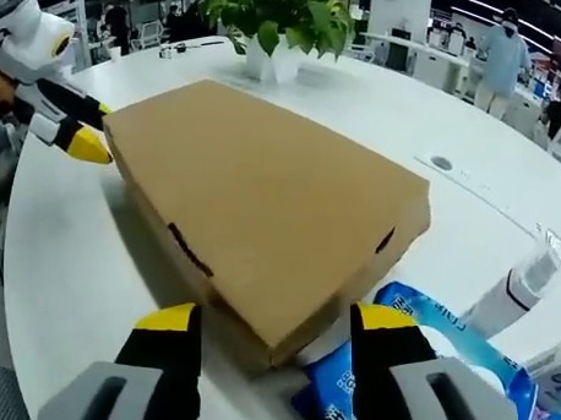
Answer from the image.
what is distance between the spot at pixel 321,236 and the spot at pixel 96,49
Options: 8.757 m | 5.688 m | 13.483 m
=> 5.688 m
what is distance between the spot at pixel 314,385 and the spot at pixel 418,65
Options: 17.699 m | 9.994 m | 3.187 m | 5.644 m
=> 3.187 m
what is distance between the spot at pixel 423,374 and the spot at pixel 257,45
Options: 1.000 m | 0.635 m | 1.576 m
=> 0.635 m
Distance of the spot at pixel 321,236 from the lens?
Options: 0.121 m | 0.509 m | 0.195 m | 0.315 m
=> 0.121 m
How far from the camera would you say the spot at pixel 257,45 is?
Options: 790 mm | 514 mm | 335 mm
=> 514 mm
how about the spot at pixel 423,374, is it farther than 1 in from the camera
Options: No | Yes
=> Yes
